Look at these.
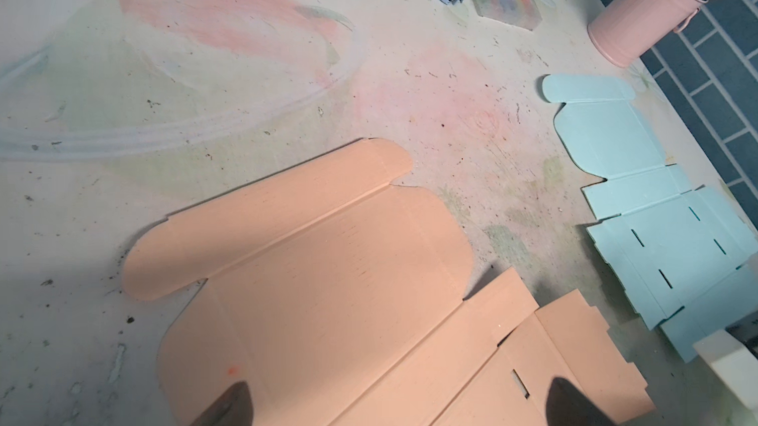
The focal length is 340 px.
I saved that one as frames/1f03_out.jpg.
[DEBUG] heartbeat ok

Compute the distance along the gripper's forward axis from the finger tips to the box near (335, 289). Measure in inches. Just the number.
4.6
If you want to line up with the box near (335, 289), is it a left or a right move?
left
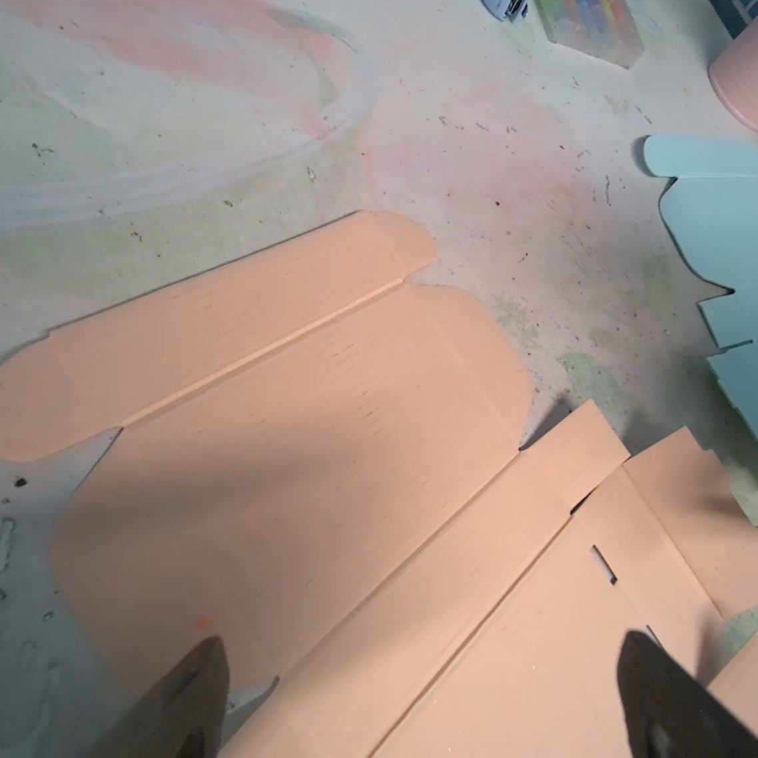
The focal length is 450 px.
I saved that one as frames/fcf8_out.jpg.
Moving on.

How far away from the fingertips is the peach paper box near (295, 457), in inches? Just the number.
4.3
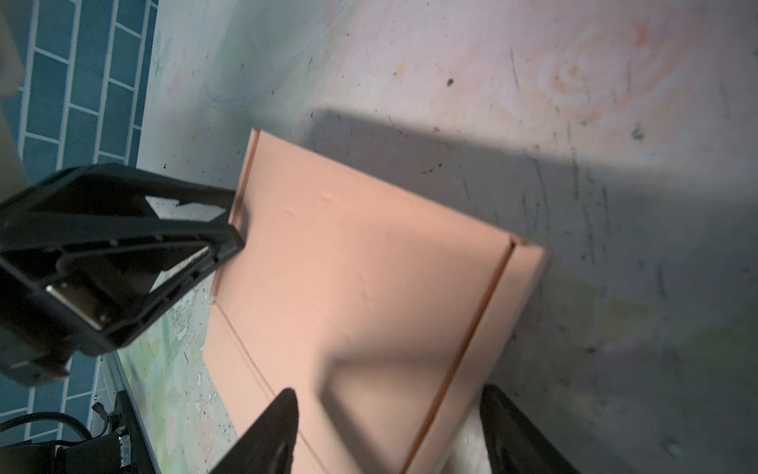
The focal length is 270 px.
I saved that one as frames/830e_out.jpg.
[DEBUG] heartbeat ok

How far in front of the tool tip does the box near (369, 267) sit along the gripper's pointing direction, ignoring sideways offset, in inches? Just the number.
0.8
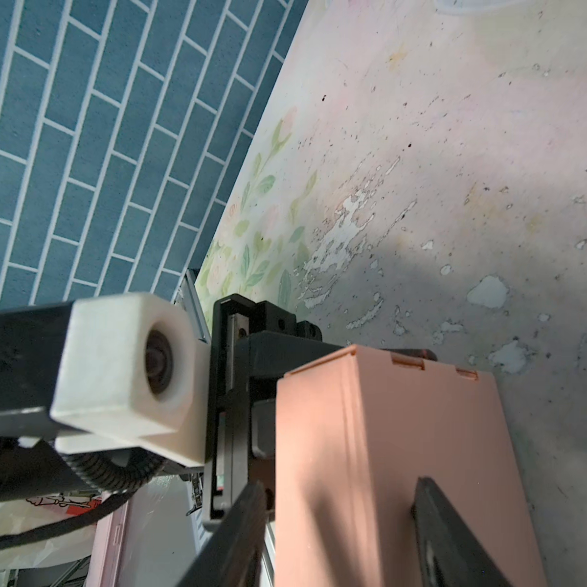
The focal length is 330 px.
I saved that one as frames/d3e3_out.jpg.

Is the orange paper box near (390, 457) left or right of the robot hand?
right
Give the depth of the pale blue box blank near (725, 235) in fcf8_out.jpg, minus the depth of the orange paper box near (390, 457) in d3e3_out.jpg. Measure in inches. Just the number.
11.2
